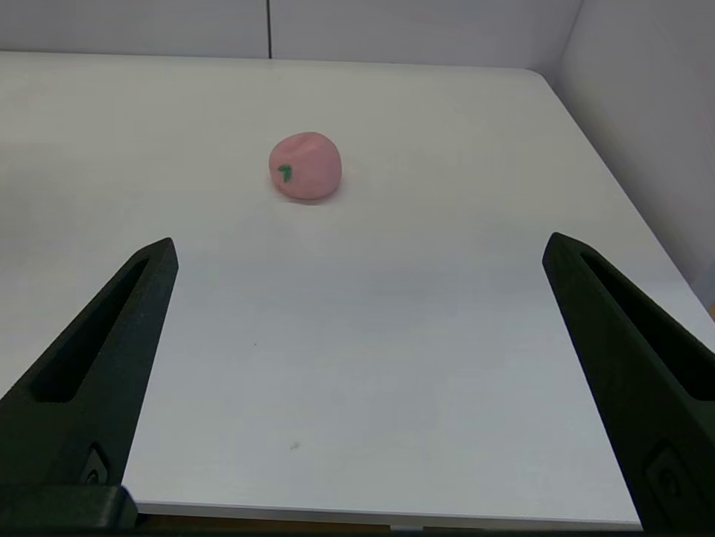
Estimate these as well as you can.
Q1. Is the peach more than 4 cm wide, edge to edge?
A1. Yes.

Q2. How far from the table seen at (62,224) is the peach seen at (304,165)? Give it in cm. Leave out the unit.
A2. 20.8

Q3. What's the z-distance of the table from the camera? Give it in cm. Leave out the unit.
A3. 39.8

